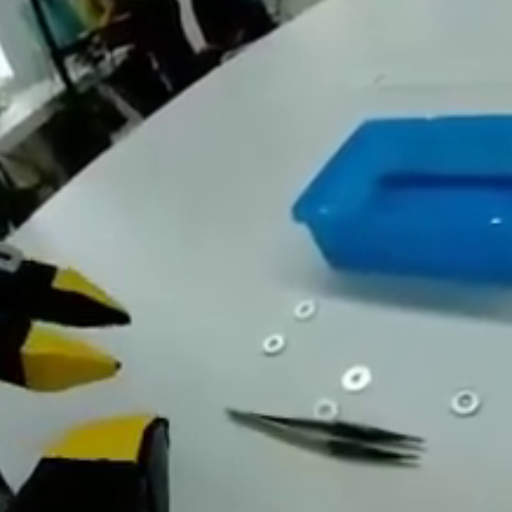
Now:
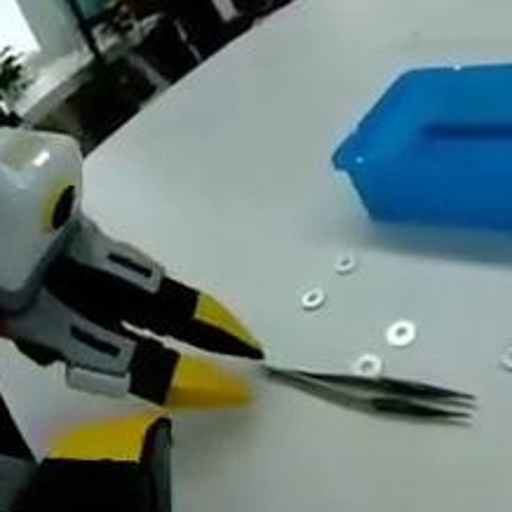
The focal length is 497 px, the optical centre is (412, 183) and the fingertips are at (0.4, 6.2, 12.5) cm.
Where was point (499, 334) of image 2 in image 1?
[448, 380]
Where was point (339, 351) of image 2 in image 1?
[298, 395]
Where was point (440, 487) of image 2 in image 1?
out of view
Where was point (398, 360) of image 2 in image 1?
[352, 404]
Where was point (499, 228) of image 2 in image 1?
[451, 277]
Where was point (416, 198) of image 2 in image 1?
[373, 249]
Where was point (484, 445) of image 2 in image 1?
[437, 485]
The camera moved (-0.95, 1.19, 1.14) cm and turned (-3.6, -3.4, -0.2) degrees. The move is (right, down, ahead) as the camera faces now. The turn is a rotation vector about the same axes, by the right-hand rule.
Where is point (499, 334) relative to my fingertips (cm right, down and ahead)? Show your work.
Match in image 1: (448, 380)
Lens distortion: large, but it has little effect on this depth
With the camera's turn undone = (448, 380) rotated by (3.6, 3.4, 0.2) degrees = (476, 346)
Parallax in x = 476 - 499 = -23 px
Pixels from centre = 476 - 412 = 64 px
Depth = (focal length * move right - pixels from centre * move ahead) / parallax = (497 * (-0.95) - 64 * 1.14) / (-23) = (-472.15 - 72.96) / (-23) = -545.11 / (-23) = 23.7 cm
Right of the camera: about 4.3 cm
Down from the camera: about 7.6 cm
Offset = (right, down, depth) - fingertips = (4.3, 7.6, 23.7) - (0.4, 6.2, 12.5) = (3.9, 1.4, 11.2) cm
If I closed now, would that point be between the fingertips? no
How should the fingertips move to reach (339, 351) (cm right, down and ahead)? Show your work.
Match in image 1: (298, 395)
Lens distortion: too large to triangulate
Depth by eye: about 25.9 cm
Right of the camera: about -4.0 cm
Down from the camera: about 9.2 cm
Offset = (right, down, depth) - fingertips = (-4.0, 9.2, 25.9) - (0.4, 6.2, 12.5) = (-4.4, 3.0, 13.4) cm
If I closed now, would that point be between the fingertips? no
